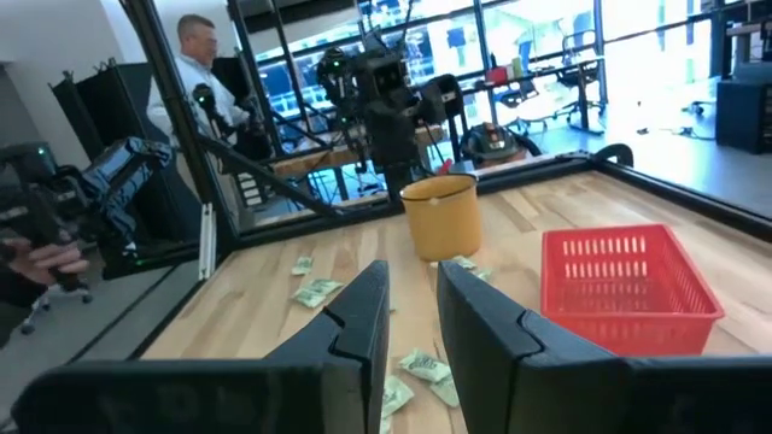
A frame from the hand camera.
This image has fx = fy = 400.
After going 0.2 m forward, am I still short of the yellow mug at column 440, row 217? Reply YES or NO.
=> YES
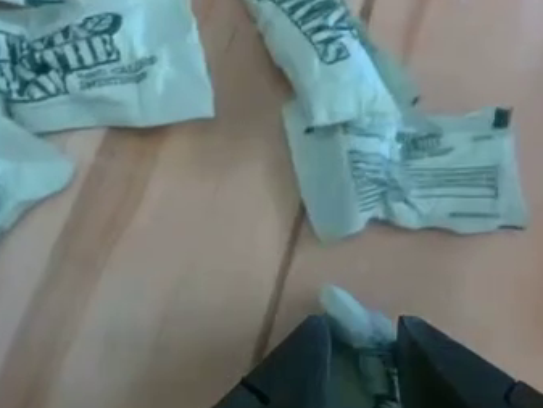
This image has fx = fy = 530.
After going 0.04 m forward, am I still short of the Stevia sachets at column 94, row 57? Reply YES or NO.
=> NO
